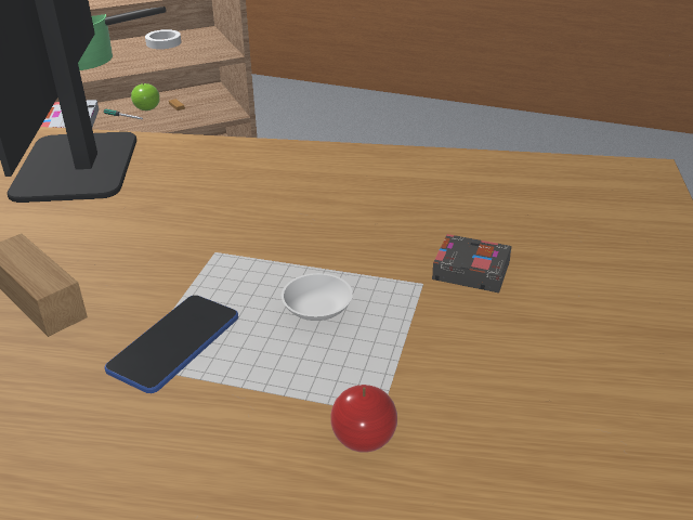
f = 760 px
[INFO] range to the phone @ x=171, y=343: 86.3 centimetres
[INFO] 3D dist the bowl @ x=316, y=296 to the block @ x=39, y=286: 32.5 centimetres
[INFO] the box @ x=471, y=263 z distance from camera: 95.4 centimetres
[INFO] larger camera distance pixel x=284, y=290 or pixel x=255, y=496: pixel x=284, y=290
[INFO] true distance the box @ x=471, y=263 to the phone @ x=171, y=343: 37.8 centimetres
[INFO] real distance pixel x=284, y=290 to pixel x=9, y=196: 50.7 centimetres
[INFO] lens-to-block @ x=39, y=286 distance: 88.1 centimetres
